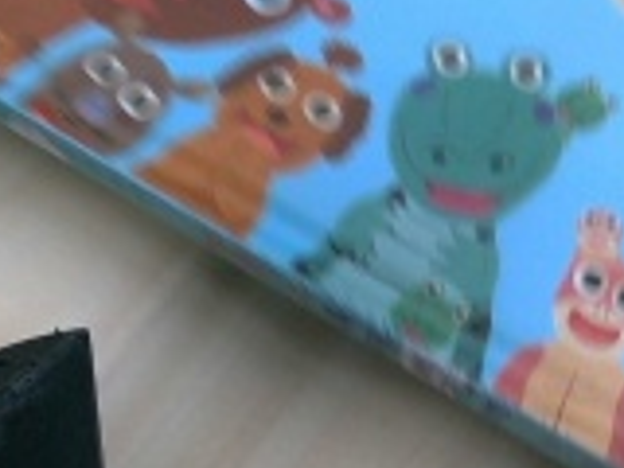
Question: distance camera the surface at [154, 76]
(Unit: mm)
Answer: around 161 mm

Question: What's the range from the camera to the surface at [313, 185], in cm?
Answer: around 14.9 cm

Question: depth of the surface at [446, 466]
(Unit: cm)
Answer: around 15.7 cm

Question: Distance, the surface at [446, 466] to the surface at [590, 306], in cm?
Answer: around 4.4 cm

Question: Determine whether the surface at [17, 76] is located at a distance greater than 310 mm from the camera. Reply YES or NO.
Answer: NO

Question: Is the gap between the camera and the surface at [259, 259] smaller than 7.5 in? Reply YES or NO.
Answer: YES

